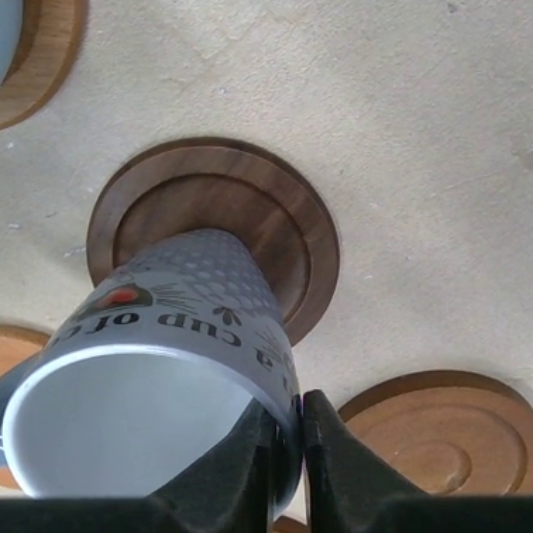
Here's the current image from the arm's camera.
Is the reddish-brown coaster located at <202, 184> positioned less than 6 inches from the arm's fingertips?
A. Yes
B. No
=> A
